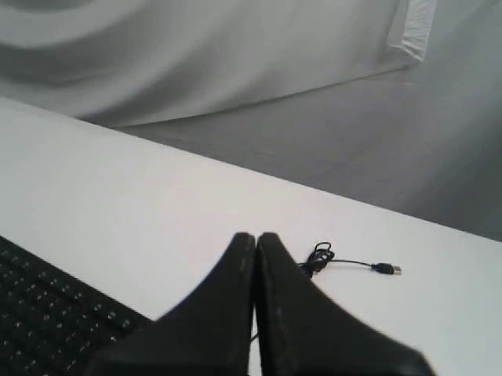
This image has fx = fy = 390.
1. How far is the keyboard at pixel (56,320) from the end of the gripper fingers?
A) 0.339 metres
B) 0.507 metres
A) 0.339 metres
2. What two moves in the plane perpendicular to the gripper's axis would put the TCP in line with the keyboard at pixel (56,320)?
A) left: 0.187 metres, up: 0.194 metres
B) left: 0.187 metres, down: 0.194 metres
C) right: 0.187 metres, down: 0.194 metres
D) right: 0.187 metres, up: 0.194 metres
B) left: 0.187 metres, down: 0.194 metres
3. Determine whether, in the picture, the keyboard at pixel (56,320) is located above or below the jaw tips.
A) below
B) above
A) below
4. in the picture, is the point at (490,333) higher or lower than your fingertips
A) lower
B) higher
A) lower
